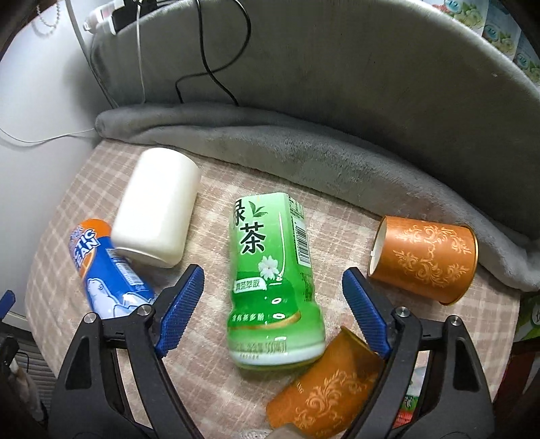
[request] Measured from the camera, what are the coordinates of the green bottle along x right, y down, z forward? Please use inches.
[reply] (0.1, 1.5, 4.6)
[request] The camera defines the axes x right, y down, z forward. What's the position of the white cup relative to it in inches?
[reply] (-3.5, -0.2, 5.9)
